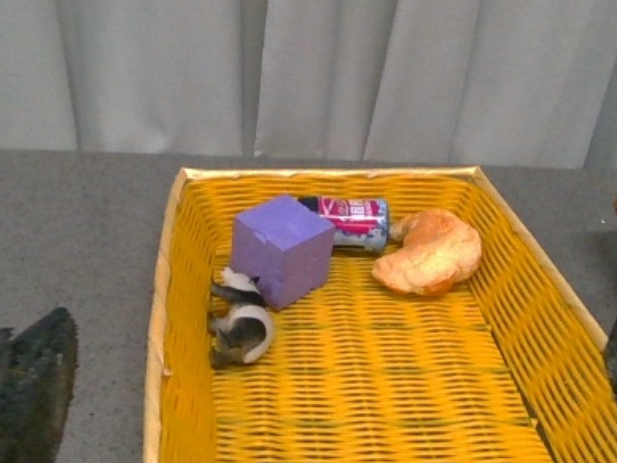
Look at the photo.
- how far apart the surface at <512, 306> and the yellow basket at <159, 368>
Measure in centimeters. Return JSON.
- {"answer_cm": 27.4}
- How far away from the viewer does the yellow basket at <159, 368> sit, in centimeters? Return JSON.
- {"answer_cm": 36.0}
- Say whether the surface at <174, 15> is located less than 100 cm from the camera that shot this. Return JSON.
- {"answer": true}
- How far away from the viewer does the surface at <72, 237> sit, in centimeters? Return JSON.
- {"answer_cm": 56.8}
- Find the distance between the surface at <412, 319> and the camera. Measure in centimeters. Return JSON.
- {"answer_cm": 50.9}
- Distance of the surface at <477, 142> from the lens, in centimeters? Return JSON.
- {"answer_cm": 74.1}
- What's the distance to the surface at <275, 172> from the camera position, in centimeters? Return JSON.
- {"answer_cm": 57.4}
